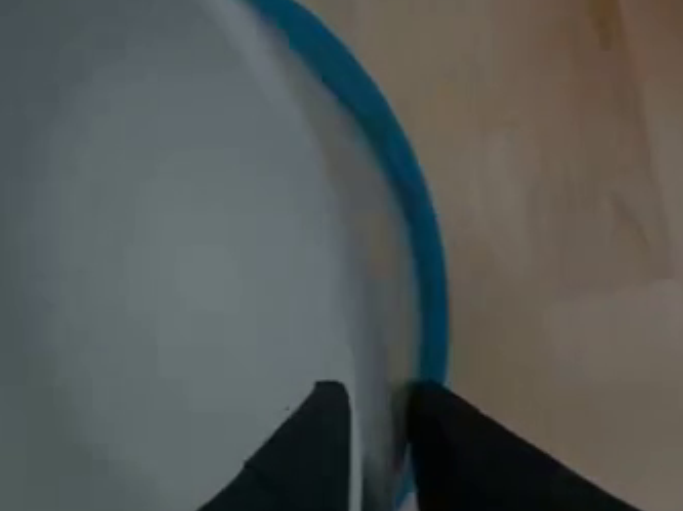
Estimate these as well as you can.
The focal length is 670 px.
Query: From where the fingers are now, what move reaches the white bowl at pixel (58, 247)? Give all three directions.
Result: It's 0.078 meters to the left, 0.009 meters up and 0.064 meters forward.
